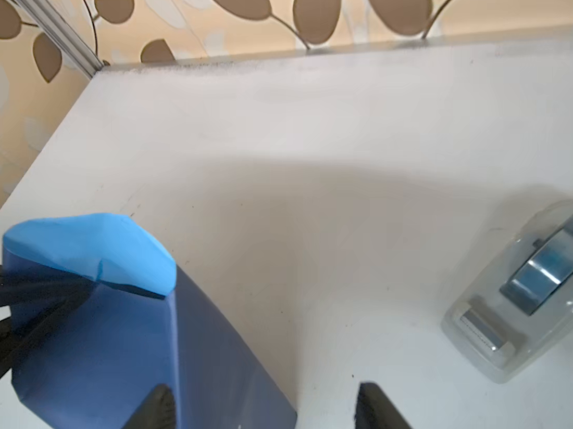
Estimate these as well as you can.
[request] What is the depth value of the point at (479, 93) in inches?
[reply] About 14.5 inches from the camera.
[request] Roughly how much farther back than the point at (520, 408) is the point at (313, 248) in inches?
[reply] About 4.1 inches.
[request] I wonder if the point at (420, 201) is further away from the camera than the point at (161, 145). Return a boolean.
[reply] False
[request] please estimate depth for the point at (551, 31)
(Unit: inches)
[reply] About 14.8 inches.
